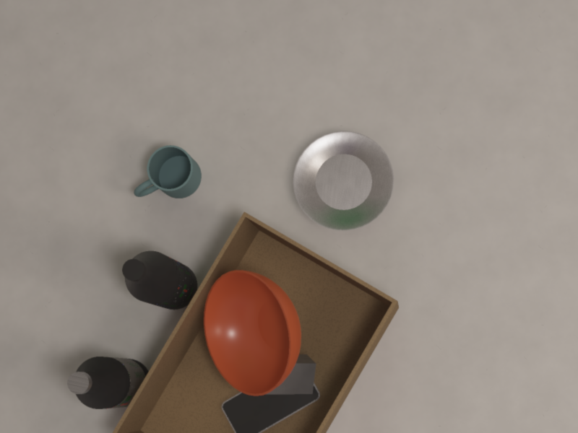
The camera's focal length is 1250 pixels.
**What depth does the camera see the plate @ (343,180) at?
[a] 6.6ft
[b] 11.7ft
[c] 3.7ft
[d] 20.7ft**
a

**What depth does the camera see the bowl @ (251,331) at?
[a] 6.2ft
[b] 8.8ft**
a

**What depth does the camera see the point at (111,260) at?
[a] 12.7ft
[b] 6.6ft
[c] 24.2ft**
b

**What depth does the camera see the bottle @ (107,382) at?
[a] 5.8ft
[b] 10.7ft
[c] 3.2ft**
a

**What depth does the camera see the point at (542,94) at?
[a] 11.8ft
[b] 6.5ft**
b

